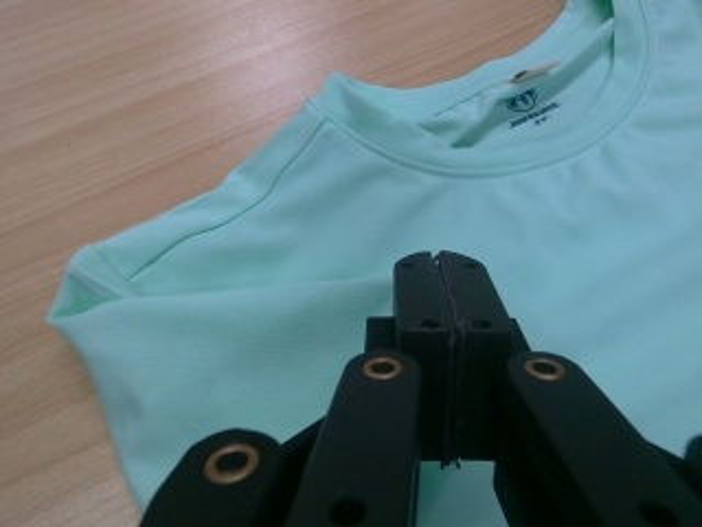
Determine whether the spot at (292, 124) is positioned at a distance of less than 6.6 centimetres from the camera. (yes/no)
No.
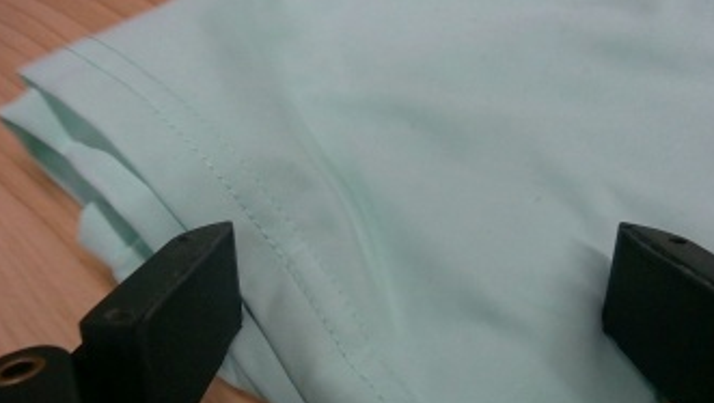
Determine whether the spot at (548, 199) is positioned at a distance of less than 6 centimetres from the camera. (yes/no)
No.
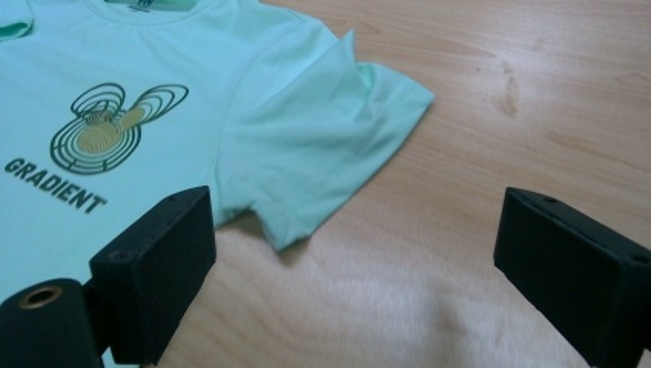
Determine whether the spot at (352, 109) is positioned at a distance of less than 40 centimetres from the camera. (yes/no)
Yes.
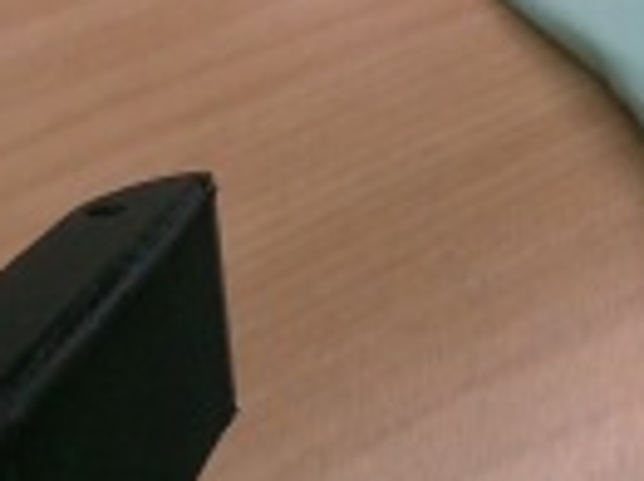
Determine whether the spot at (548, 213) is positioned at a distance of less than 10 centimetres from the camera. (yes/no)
No.
